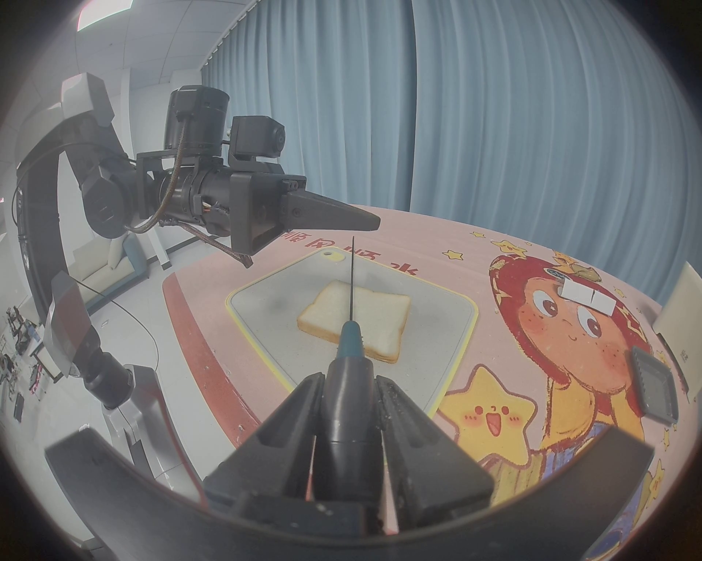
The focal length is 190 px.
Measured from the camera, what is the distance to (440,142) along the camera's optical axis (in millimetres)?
737

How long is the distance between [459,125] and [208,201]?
1016mm

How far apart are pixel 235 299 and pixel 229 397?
0.440 feet

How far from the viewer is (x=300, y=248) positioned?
344 millimetres

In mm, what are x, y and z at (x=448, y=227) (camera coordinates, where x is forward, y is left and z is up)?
(424, -239, 129)

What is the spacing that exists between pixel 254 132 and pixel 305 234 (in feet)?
1.002

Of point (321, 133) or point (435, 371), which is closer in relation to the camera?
point (435, 371)

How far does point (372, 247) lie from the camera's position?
0.335 metres

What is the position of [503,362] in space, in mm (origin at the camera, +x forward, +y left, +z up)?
(135, -139, -74)

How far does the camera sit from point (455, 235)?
382 millimetres

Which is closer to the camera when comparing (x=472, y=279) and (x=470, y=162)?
(x=472, y=279)

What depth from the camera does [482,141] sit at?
635mm

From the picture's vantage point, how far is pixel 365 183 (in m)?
1.085

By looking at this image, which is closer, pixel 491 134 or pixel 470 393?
pixel 470 393

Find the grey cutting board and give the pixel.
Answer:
(278,307)

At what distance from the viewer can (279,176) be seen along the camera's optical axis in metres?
0.118

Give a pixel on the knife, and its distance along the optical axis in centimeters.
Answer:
(352,342), 8.9 centimeters

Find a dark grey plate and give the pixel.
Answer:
[652, 386]

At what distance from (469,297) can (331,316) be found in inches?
6.61

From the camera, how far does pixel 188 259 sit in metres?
2.143
